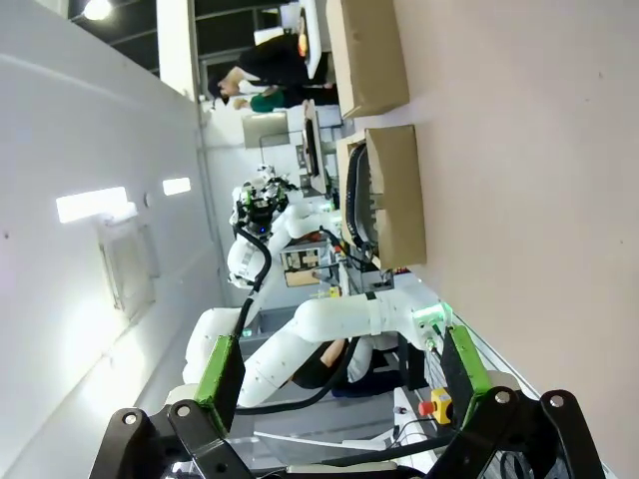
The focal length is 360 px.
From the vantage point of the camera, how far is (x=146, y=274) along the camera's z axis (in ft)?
10.093

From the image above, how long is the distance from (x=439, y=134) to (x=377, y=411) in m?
3.661

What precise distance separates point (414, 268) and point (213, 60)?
5781mm

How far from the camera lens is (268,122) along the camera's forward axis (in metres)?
5.555

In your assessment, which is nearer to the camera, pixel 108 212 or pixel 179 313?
pixel 108 212

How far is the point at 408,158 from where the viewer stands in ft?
1.894

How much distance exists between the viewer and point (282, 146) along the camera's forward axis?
5.623 m

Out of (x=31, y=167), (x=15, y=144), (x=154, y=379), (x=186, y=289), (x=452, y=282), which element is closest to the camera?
(x=452, y=282)

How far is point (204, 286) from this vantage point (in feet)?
15.906

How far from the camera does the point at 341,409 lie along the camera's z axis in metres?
3.718

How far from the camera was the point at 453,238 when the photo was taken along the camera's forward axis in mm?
495

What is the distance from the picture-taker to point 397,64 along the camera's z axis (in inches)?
21.35

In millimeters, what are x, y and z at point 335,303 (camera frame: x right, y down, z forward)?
(40, 144, 903)

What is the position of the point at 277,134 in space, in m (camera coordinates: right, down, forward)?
(-0.684, -1.790, 5.605)

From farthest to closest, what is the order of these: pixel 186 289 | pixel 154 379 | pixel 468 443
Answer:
pixel 186 289 → pixel 154 379 → pixel 468 443

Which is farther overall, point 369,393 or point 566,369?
point 369,393

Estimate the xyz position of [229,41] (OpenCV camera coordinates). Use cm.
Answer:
(-146.7, -331.2, 511.7)

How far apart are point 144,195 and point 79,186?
115.3cm

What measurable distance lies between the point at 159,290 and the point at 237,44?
4116 millimetres

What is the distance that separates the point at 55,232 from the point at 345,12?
220.4cm

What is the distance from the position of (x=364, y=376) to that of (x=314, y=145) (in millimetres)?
1864

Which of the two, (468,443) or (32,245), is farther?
(32,245)

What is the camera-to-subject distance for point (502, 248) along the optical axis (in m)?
0.367
